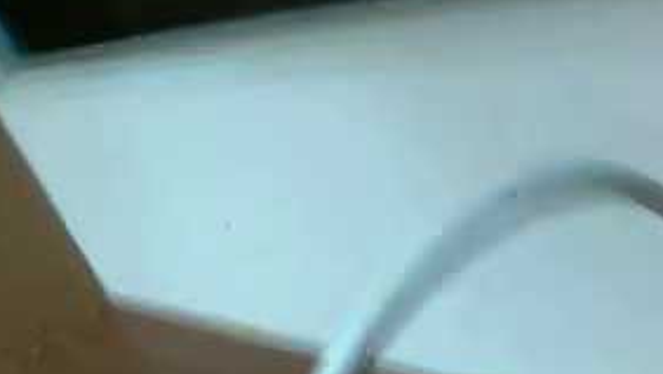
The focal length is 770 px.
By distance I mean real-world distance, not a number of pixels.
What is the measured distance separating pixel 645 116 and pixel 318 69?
249mm

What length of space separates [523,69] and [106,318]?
0.765 metres

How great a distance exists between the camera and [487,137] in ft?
1.879

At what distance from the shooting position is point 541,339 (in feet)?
2.137

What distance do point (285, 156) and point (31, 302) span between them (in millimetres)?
543

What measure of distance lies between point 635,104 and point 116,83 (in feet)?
1.733

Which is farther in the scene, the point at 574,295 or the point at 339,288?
the point at 339,288

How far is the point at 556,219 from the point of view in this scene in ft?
1.885

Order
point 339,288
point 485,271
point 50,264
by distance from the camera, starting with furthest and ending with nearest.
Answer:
point 50,264, point 339,288, point 485,271

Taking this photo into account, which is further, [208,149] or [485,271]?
[208,149]

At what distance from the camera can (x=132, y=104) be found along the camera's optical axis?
81.7cm

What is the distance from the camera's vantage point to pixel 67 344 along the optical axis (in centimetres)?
106.5

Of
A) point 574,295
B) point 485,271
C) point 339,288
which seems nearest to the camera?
point 574,295

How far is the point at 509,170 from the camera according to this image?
57.7cm

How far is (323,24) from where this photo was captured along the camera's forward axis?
0.637 m

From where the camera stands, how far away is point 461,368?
28.78 inches

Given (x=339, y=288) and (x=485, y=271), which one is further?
(x=339, y=288)

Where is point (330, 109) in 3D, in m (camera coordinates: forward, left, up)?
(0.650, 0.003, 0.064)

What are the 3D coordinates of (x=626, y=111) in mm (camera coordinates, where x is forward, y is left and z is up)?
(505, -177, 45)

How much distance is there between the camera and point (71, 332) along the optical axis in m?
1.084

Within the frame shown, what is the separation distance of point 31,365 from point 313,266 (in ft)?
1.697

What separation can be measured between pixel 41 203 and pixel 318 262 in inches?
19.69

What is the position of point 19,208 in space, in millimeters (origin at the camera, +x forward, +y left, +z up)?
(1035, 443, -29)
